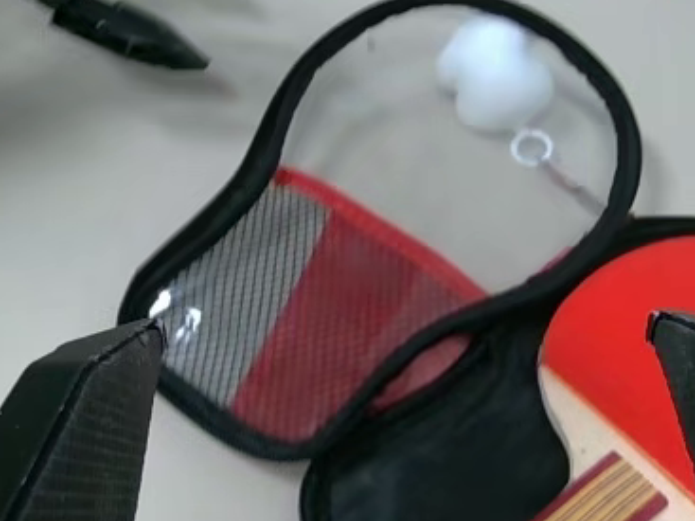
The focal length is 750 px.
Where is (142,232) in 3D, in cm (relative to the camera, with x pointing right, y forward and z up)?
(-9.7, 35.0, 1.3)

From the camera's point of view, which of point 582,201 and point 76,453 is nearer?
point 76,453

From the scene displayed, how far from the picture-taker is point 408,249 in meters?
0.33

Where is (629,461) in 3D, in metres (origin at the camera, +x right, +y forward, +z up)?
(0.103, 0.274, -0.074)

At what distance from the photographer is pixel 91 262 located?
340 mm

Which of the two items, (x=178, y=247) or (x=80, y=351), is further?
(x=178, y=247)

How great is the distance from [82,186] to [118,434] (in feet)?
1.01

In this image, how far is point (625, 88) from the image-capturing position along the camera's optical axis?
428 millimetres

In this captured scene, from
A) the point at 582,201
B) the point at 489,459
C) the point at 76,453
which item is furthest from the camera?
the point at 582,201

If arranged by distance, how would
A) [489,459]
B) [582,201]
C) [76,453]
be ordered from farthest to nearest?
[582,201] → [489,459] → [76,453]

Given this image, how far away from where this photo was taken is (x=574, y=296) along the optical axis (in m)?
0.32

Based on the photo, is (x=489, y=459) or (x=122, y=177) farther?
(x=122, y=177)

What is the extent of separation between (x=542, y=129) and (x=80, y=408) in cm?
36.0

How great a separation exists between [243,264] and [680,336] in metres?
0.25

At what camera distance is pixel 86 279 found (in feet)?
1.09

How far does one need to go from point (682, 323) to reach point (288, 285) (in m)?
0.23

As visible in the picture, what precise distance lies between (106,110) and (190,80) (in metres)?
0.05

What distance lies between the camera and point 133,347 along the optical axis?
90 mm

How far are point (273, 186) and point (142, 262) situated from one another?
0.07m

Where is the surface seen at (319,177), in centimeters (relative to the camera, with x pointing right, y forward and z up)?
(-1.4, 37.2, 4.1)

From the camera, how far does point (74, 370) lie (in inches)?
3.07

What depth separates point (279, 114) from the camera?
1.219 ft

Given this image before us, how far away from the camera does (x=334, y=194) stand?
34.9 centimetres
